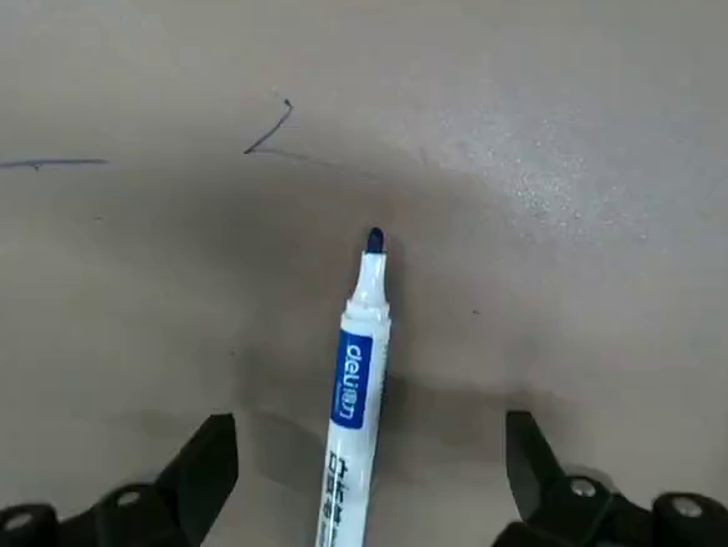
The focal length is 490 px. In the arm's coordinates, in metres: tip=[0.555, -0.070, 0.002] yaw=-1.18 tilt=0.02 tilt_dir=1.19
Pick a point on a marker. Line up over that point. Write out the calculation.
Marker: pixel (353, 373)
Spot straight below the gripper: (375, 418)
Offset right in the image: about -0.005 m
Offset up in the image: about 0.020 m
Image right, in the arm's axes = (cos(yaw), sin(yaw)) = (cos(-1.18), sin(-1.18)) = (0.381, -0.925)
Image up, in the arm's axes = (-sin(yaw), cos(yaw)) = (0.925, 0.381)
Move = offset right * image right + offset up * image up = -0.005 * (0.381, -0.925) + 0.020 * (0.925, 0.381) = (0.017, 0.012) m
Target = tip + move = (0.555, -0.070) + (0.017, 0.012) = (0.572, -0.058) m
Length of the move = sqrt(0.017^2 + 0.012^2) = 0.021 m
Lined up to begin with (within 0.02 m)? 0.021 >= 0.02, so no
